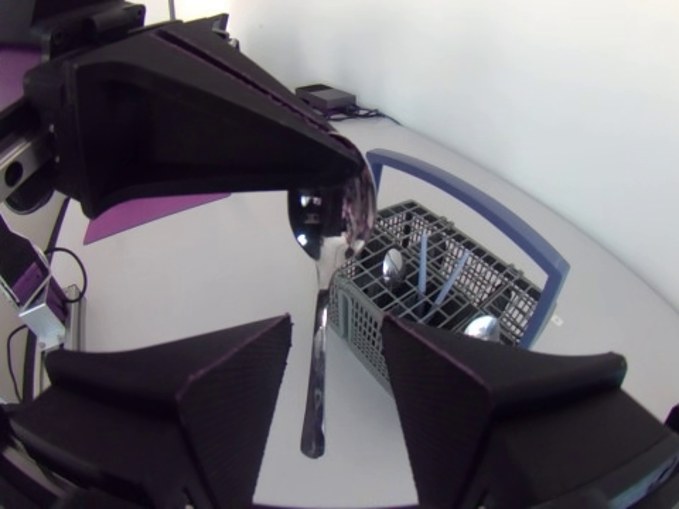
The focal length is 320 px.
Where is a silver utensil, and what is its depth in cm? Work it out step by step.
Location: (392, 263)
Edge pixels: (392, 290), (396, 249)
Span in the image = sqrt((396 - 392)^2 + (290 - 249)^2) = 41 px
True span: about 3.7 cm
Depth = focal length * true span / span in the image = 320 * 3.7 / 41 = 28.9 cm
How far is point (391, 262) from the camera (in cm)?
27.1
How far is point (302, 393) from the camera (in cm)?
32.0
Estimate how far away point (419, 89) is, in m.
0.828
